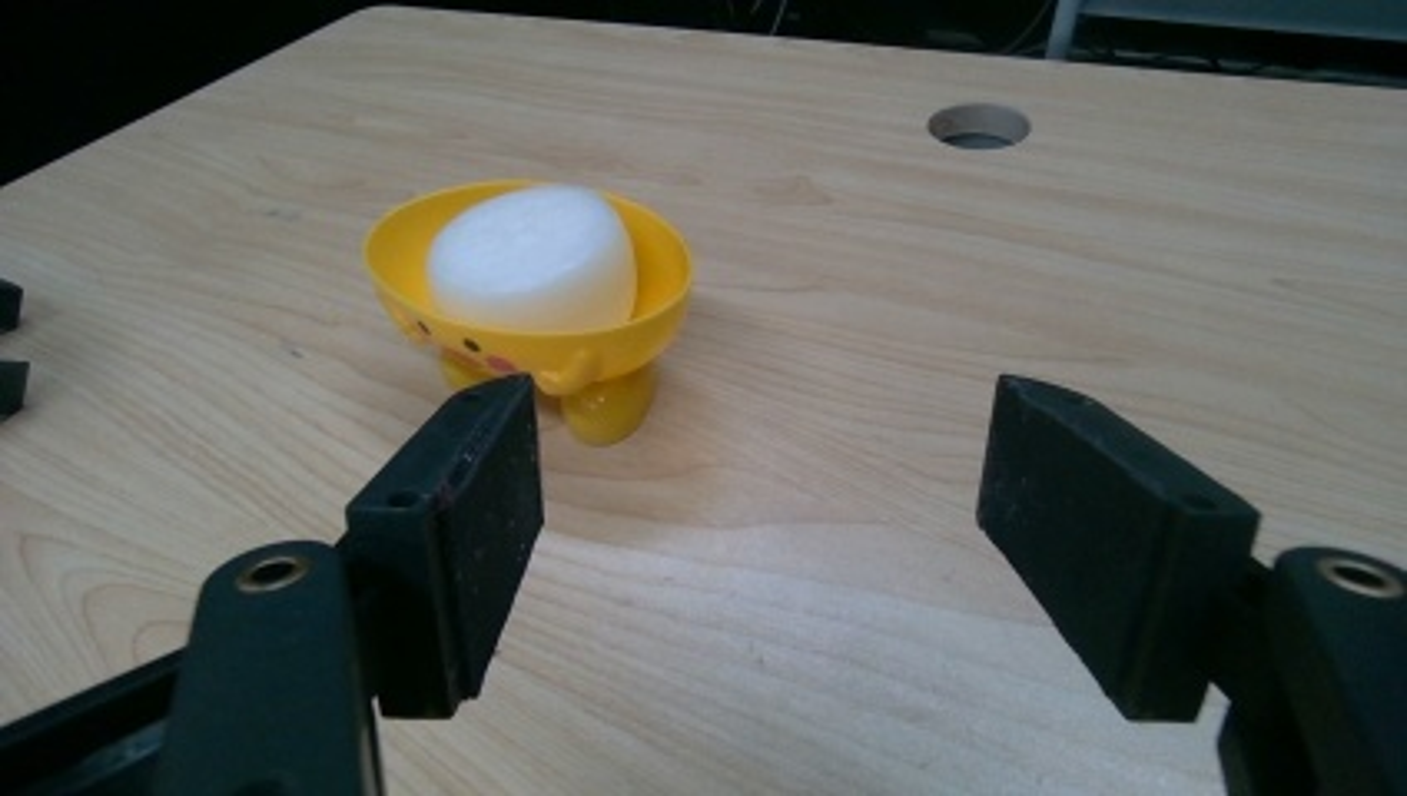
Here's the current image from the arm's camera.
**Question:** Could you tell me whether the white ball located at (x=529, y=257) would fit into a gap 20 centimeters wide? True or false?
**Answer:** true

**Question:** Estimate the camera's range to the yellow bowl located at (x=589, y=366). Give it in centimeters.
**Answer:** 21.2 centimeters, roughly.

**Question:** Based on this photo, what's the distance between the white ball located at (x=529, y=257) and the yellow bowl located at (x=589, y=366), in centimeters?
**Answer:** Around 3.9 centimeters.

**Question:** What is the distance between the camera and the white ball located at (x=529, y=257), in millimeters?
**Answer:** Looks like 218 millimeters.

